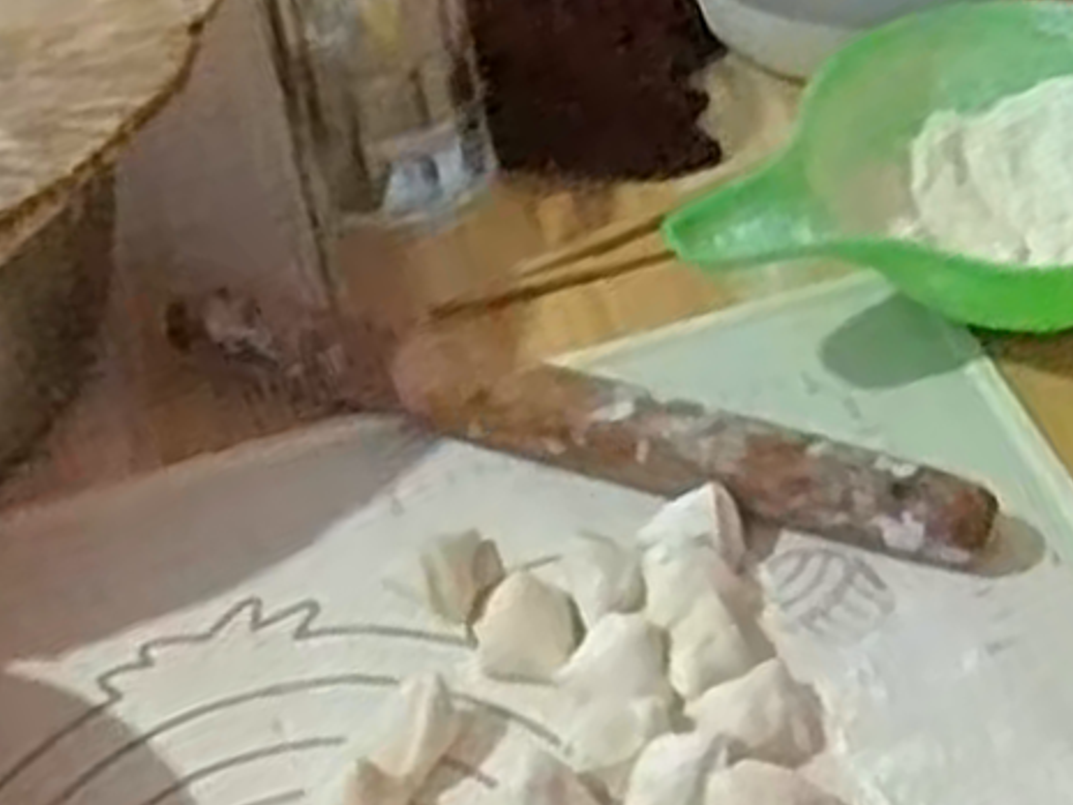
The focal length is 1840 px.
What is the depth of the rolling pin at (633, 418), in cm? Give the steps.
Endpoints: (165, 313), (996, 533)
Physical size ≈ 27.4 cm
Size in the image = √((996 - 165)² + (533 - 313)²) = 860 px
Distance from the camera = focal length · physical size / size in the image = 1840 · 27.4 / 860 = 58.6 cm
